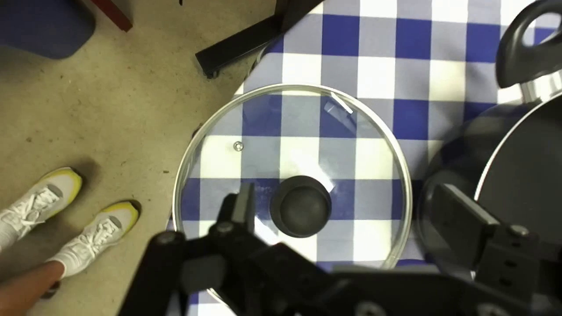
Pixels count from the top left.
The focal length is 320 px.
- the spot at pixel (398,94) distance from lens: 13.7 inches
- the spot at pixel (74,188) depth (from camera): 36.6 inches
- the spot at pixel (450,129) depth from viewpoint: 13.7 inches
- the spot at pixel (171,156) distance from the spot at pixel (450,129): 34.9 inches
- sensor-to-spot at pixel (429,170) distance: 12.9 inches
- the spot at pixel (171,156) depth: 41.4 inches
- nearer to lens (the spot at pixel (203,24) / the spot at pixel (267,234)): The spot at pixel (267,234)
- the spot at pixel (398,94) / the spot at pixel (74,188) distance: 37.1 inches
